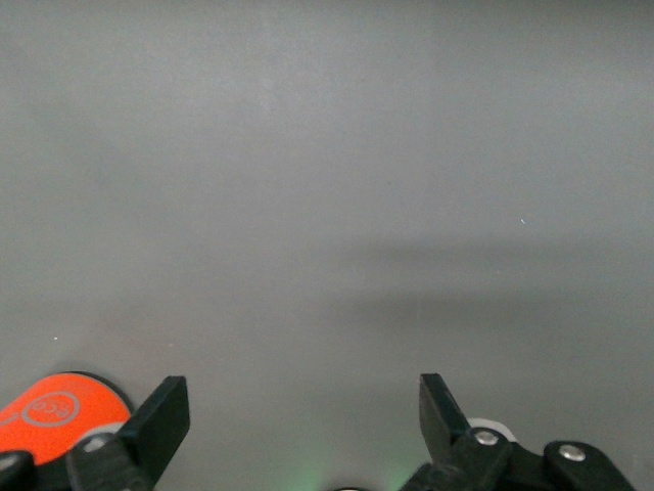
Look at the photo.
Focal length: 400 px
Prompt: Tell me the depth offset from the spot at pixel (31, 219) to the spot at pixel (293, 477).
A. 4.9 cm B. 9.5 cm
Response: B.

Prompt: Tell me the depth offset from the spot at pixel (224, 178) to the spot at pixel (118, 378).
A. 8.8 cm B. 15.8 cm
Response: A.

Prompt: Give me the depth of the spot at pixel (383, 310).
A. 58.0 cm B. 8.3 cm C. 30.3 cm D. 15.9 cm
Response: A.

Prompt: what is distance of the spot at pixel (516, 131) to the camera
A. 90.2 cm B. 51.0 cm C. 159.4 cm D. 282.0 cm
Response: B.

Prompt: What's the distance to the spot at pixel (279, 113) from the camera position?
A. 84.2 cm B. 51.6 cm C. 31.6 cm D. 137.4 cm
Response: B.

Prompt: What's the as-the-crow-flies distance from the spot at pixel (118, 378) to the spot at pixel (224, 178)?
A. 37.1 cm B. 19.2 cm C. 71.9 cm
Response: A.

